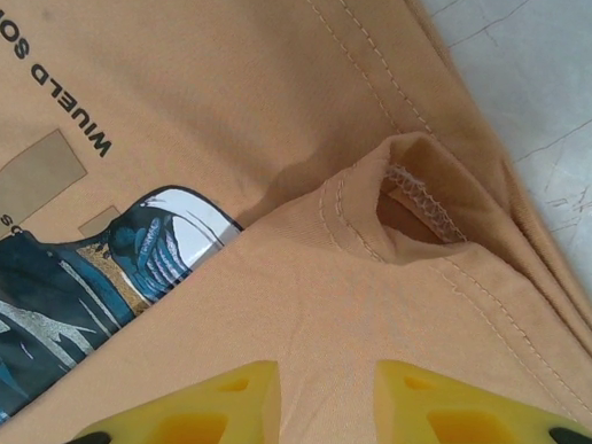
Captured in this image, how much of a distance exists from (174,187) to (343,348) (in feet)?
0.251

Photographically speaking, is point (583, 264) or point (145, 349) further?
point (145, 349)

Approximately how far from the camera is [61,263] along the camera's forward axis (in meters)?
0.173

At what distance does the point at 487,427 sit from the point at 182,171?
106 millimetres

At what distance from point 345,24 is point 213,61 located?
0.121ft

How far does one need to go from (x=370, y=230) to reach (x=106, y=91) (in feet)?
0.296

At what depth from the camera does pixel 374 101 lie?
113 mm

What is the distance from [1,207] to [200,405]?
5.43 inches

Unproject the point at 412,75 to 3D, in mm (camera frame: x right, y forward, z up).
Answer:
(28, 107, 36)

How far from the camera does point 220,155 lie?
0.436 ft

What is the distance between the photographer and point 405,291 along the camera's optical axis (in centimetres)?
13.5

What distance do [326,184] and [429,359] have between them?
2.89 inches

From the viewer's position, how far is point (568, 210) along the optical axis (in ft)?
0.363

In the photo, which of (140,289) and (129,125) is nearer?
(129,125)

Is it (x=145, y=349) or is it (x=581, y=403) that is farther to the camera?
(x=145, y=349)

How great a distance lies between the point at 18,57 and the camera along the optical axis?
0.453ft

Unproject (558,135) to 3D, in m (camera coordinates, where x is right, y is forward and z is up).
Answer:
(0.063, 0.104, 0.021)

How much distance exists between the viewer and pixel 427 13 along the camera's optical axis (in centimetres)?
10.1

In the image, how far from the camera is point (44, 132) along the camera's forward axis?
0.148 meters

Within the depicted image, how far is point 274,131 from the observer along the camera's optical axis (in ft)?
0.409

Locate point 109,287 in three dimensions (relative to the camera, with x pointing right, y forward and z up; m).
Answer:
(-0.070, 0.172, -0.024)

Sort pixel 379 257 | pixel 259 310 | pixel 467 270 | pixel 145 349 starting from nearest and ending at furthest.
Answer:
pixel 379 257 → pixel 467 270 → pixel 259 310 → pixel 145 349

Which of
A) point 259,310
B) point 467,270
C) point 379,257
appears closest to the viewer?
point 379,257
